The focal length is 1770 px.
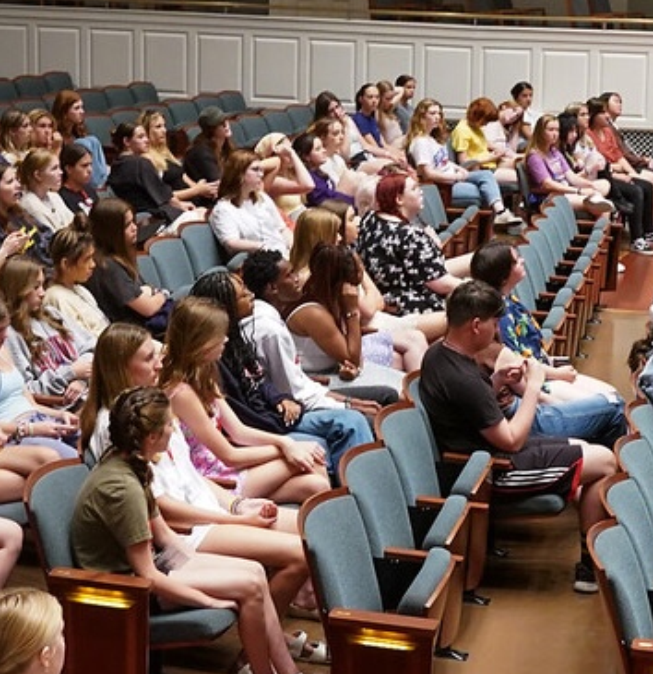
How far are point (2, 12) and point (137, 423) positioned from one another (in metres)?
12.4

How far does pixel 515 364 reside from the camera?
18.6 feet

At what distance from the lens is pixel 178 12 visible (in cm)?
1565

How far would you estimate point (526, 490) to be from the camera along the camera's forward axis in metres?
5.59

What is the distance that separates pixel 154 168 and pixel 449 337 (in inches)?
174

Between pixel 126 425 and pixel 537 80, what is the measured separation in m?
10.6

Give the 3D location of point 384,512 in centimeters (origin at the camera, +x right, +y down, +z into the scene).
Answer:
(16, 48, 482)

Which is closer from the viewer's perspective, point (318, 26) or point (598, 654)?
point (598, 654)

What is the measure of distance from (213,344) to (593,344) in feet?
15.1

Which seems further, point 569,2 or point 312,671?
point 569,2

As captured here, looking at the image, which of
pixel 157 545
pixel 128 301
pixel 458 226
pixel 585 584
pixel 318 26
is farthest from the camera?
pixel 318 26

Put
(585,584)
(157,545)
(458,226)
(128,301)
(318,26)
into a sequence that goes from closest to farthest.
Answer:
(157,545) < (585,584) < (128,301) < (458,226) < (318,26)

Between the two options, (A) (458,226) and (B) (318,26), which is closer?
(A) (458,226)

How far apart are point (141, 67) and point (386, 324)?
890cm

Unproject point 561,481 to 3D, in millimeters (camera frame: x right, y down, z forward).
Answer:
(752, 461, 5633)

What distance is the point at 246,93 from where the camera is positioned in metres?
15.3

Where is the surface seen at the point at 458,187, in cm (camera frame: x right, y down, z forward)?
(86, -97, 1145)

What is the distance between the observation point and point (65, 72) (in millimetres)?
15251

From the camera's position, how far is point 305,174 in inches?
375

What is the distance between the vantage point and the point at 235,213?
819cm

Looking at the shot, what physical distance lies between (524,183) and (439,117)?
2.92ft

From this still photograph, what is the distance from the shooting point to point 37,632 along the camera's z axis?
3162 millimetres

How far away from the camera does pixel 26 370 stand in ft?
20.2
